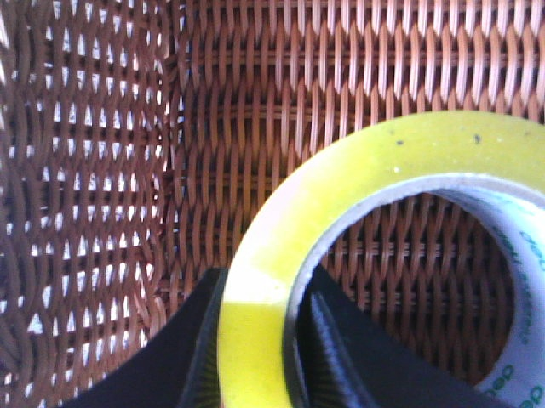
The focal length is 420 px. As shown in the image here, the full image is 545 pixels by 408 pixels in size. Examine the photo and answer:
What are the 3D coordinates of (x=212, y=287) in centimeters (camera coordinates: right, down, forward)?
(-1.4, 2.4, 9.8)

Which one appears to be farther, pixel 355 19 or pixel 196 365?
pixel 355 19

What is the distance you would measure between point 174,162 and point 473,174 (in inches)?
4.46

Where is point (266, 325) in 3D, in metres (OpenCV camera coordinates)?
(-0.001, 0.031, 0.092)

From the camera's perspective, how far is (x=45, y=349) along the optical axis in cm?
12.8

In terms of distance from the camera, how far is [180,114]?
0.554 ft

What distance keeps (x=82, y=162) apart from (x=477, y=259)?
143 mm

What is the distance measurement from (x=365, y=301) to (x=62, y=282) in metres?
0.106

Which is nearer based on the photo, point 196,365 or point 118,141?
point 196,365

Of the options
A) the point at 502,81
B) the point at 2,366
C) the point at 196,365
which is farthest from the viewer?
the point at 502,81

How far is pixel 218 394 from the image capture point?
91 mm

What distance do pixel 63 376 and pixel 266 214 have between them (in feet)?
0.309

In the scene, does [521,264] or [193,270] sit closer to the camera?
[521,264]

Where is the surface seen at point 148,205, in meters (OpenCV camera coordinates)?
(-0.049, 0.008, 0.166)

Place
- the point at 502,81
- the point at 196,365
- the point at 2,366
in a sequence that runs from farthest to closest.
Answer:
1. the point at 502,81
2. the point at 2,366
3. the point at 196,365

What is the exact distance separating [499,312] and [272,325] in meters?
0.101

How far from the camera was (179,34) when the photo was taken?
0.169m

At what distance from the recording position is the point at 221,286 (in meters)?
0.099

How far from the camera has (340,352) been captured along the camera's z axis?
0.073 m

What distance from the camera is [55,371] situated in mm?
132

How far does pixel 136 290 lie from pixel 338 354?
111 millimetres

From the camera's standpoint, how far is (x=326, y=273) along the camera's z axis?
10.2 centimetres

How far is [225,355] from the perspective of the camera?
92mm
